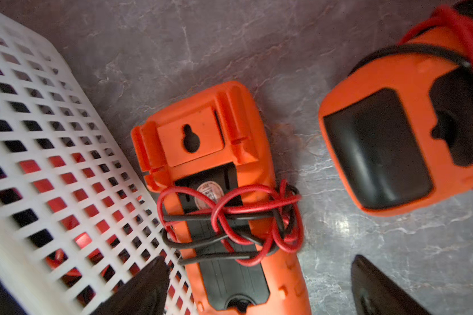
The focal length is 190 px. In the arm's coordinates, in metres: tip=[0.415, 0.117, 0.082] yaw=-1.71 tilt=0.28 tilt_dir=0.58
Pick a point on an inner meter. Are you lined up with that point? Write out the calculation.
Inner meter: pixel (217, 134)
Where the gripper would land: (259, 259)
Offset right in the picture ≈ -0.026 m
Offset up in the picture ≈ 0.059 m
Picture right, in the arm's axes = (cos(yaw), sin(yaw)) = (cos(-1.71), sin(-1.71)) = (-0.139, -0.990)
Picture up, in the arm's axes = (-sin(yaw), cos(yaw)) = (0.990, -0.139)
Move = offset right · picture right + offset up · picture up = -0.026 · (-0.139, -0.990) + 0.059 · (0.990, -0.139) = (0.062, 0.018) m
Target = tip + move = (0.415, 0.117) + (0.062, 0.018) = (0.477, 0.135) m
Distance to move = √(0.062² + 0.018²) = 0.065 m
Lined up (within 0.02 m)? 0.065 ≥ 0.02, so no
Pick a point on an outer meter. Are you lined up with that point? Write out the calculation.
Outer meter: pixel (378, 146)
Where the gripper would land: (259, 259)
Offset right in the picture ≈ 0.057 m
Offset up in the picture ≈ 0.055 m
Picture right, in the arm's axes = (cos(yaw), sin(yaw)) = (cos(-1.71), sin(-1.71)) = (-0.139, -0.990)
Picture up, in the arm's axes = (-sin(yaw), cos(yaw)) = (0.990, -0.139)
Move = offset right · picture right + offset up · picture up = 0.057 · (-0.139, -0.990) + 0.055 · (0.990, -0.139) = (0.047, -0.064) m
Target = tip + move = (0.415, 0.117) + (0.047, -0.064) = (0.462, 0.053) m
Distance to move = √(0.047² + (-0.064)²) = 0.079 m
Lined up (within 0.02 m)? 0.079 ≥ 0.02, so no
